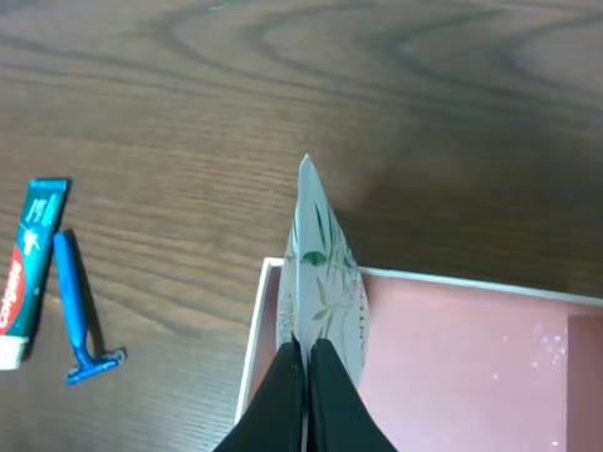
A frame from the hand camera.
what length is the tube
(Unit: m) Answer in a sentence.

It's 0.146 m long.

